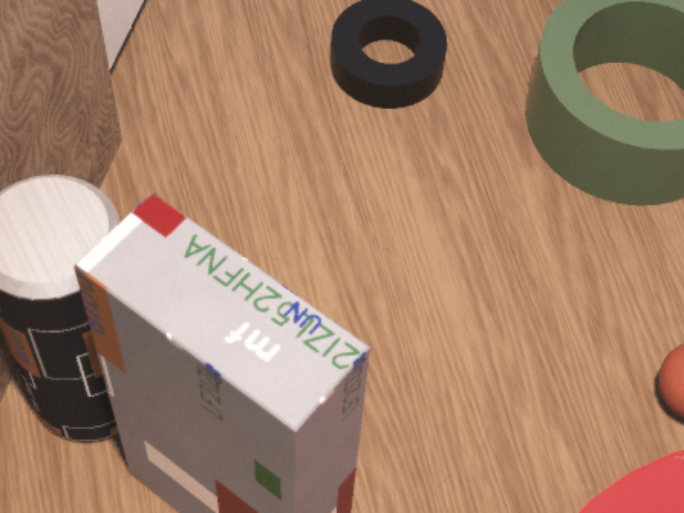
**Is distance camera to the spot at (x=179, y=282) smaller than 23 cm?**
no

**Calculate the distance from the can located at (x=46, y=296) to the spot at (x=179, y=282). Report lengths in cm.**
7.2 cm

**Between the can located at (x=46, y=296) and the spot at (x=482, y=251), which is further from where the shot was taken?**
the spot at (x=482, y=251)

**Compare the spot at (x=214, y=478) with the box located at (x=227, y=392): which one is closer to the camera?**
the box located at (x=227, y=392)

**What is the distance between the camera and the spot at (x=147, y=16) in cm?**
70.6 cm

**Check which of the spot at (x=663, y=472) and the spot at (x=43, y=302) is farther from the camera.**
the spot at (x=663, y=472)

